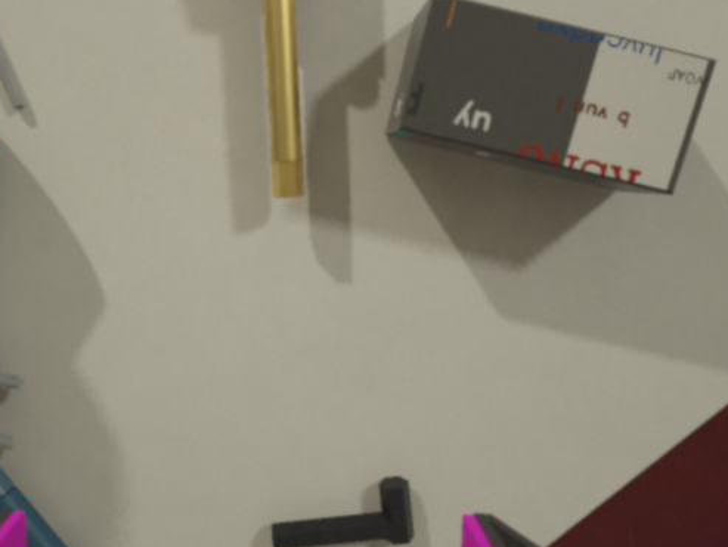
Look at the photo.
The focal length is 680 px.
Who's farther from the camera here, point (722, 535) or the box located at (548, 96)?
point (722, 535)

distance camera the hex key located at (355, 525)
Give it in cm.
20.7

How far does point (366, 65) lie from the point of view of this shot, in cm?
19.5

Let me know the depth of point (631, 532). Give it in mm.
1085

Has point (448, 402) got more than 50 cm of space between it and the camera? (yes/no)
no

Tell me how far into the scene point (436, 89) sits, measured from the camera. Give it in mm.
167

